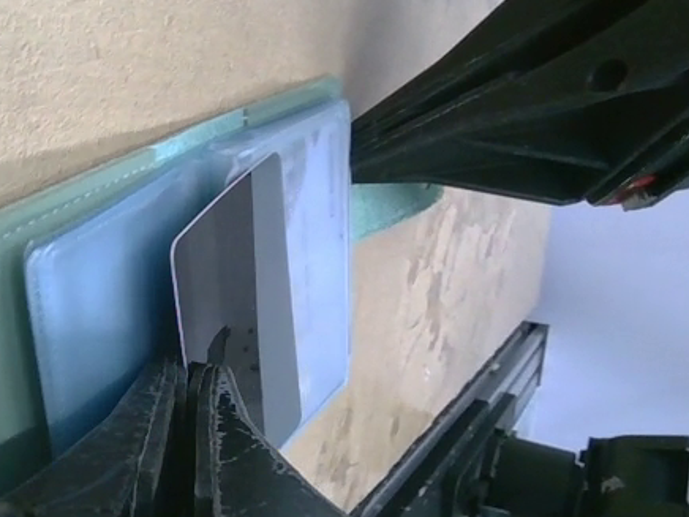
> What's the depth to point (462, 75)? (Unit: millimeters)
207 millimeters
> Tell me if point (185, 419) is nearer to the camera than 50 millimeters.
no
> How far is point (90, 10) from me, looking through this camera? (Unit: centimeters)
12.4 centimeters
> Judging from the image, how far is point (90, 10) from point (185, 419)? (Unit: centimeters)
7.9 centimeters
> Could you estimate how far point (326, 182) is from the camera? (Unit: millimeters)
198 millimeters
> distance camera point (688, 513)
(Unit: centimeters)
45.9 centimeters
